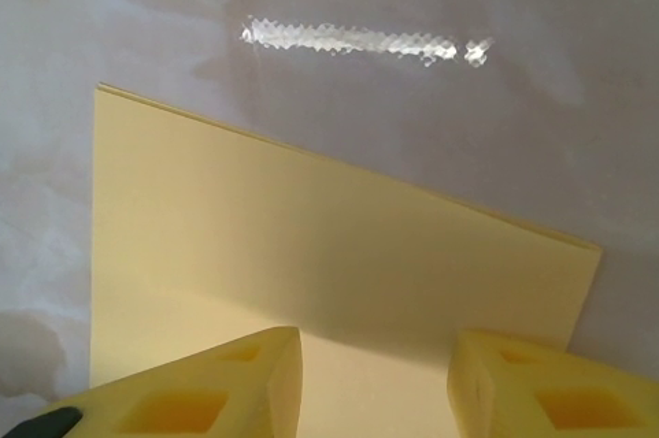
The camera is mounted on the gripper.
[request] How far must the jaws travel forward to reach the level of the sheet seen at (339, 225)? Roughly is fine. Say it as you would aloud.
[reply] Nine millimetres
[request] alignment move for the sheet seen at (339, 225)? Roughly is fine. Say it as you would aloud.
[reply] Eight millimetres to the left and twenty millimetres up
